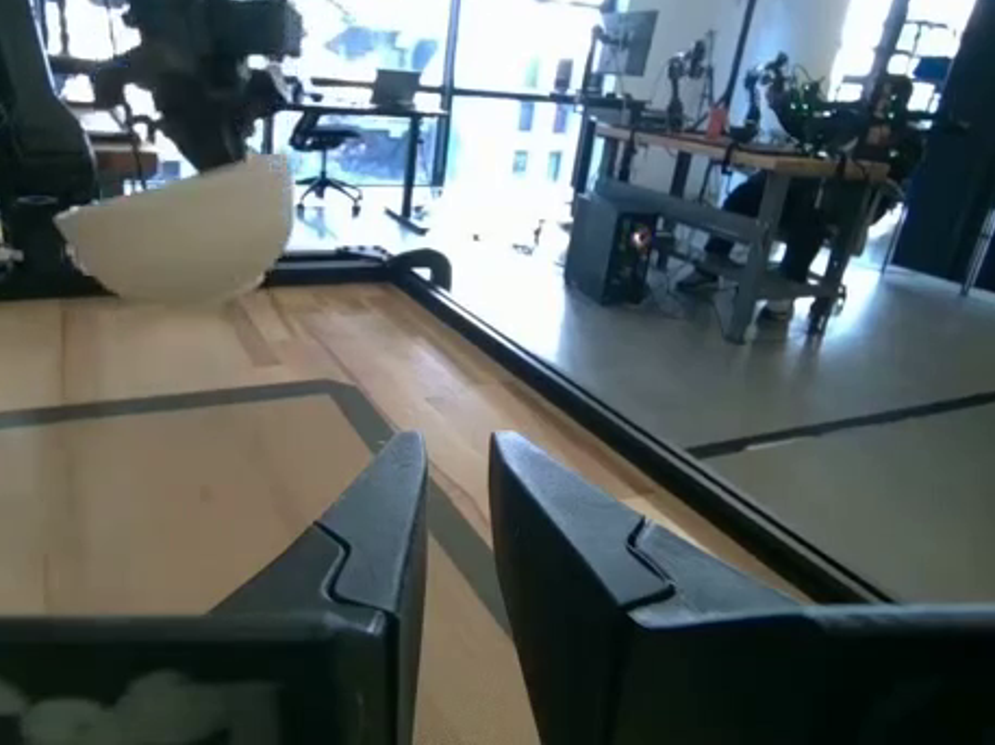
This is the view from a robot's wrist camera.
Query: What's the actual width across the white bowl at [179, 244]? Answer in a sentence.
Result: I'd say 0.071 metres.
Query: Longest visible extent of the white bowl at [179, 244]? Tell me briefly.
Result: 0.120 metres or so.
